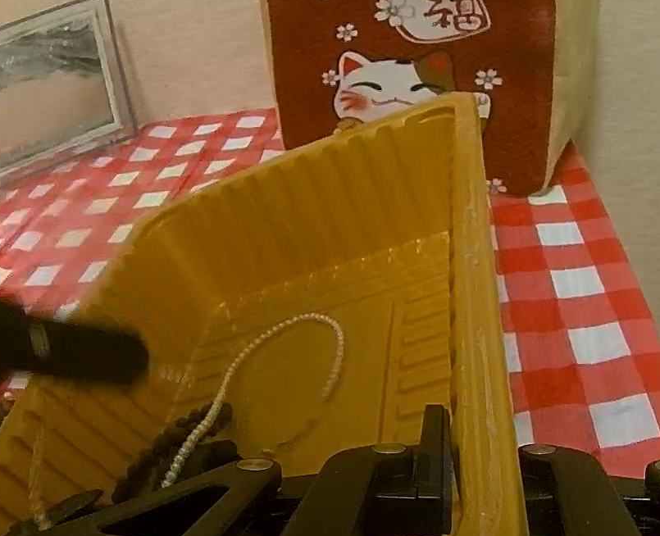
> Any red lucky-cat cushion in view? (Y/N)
Y
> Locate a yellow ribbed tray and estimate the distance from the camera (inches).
330,233, 13.0 inches
